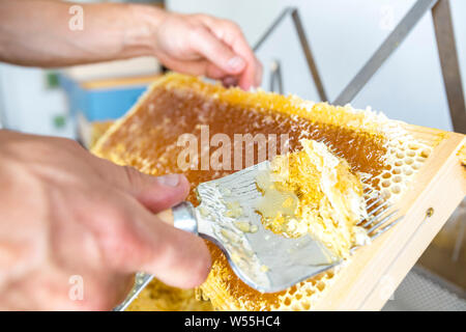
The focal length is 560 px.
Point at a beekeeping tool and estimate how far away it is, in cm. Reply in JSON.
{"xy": [253, 238], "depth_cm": 33.2}
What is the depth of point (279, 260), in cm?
31.8
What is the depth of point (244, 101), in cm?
49.1
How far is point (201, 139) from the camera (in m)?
0.481
